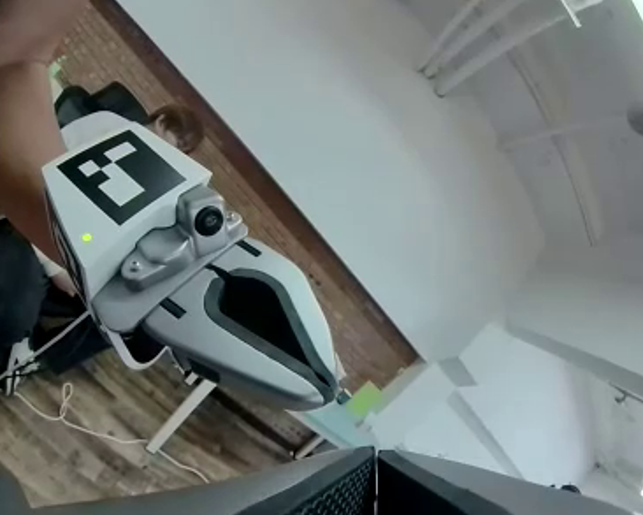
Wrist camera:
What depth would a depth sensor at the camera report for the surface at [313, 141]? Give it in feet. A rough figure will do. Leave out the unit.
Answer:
6
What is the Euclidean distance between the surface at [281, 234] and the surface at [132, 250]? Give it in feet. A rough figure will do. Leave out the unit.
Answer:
6
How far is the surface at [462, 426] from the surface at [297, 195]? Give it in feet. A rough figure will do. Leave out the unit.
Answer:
9
